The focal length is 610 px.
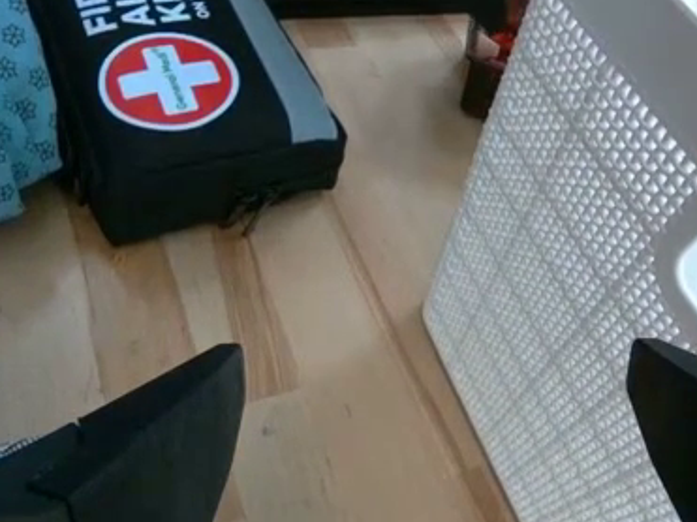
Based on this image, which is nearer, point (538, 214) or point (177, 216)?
point (538, 214)

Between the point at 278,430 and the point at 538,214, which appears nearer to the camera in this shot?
the point at 538,214

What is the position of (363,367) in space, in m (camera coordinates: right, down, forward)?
(0.008, 0.054, 0.309)

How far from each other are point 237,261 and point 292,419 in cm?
9.2

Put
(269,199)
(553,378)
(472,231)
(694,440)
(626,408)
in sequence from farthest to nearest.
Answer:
(269,199), (472,231), (553,378), (626,408), (694,440)

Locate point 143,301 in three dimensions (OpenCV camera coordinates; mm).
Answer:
(-100, 20, 309)

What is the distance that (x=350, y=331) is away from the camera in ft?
1.049

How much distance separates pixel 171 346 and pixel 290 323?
5.8 centimetres

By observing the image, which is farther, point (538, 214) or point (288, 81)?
point (288, 81)

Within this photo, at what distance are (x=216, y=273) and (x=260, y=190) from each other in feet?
0.161

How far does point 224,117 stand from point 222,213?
0.172 feet

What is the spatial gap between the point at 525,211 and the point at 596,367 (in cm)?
5.9

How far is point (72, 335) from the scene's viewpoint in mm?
292

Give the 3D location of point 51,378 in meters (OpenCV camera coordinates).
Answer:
(-0.130, 0.052, 0.278)

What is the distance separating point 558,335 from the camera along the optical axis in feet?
0.690

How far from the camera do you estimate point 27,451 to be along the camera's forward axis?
6.9 cm

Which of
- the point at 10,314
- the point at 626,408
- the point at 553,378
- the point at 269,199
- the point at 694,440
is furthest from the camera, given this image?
the point at 269,199

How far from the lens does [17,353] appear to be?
0.282m

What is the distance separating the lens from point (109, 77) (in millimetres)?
309

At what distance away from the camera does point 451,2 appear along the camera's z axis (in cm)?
50.7

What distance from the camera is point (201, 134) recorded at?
30.0 cm

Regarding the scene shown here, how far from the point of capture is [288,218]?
0.356 meters

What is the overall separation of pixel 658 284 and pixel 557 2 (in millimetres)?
86
